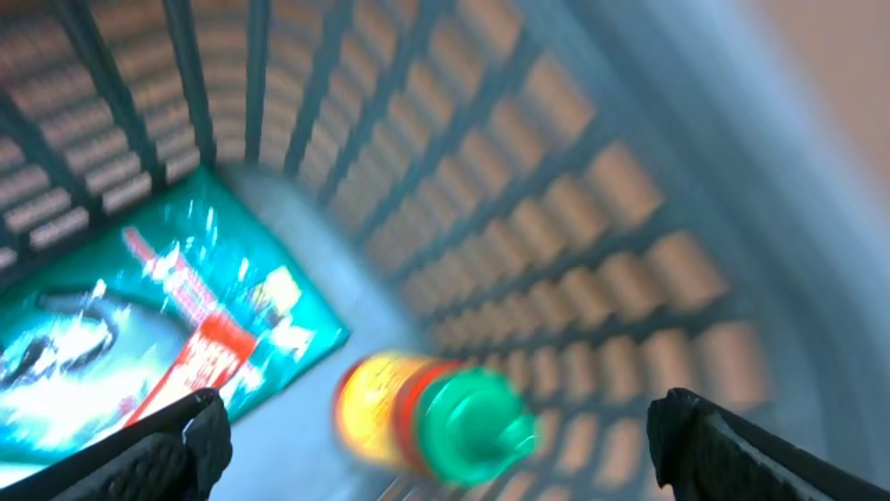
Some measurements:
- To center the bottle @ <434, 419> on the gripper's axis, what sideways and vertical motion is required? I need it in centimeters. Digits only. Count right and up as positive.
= (-0.4, -6.0)
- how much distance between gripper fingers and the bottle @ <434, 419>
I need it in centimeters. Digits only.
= 8.1
